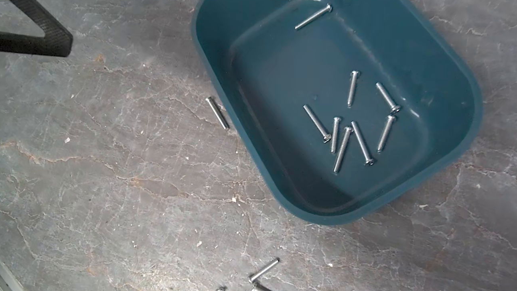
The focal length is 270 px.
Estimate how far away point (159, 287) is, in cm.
27.6
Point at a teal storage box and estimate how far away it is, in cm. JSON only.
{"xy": [212, 62], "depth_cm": 26.2}
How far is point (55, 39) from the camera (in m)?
0.185
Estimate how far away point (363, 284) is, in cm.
23.8
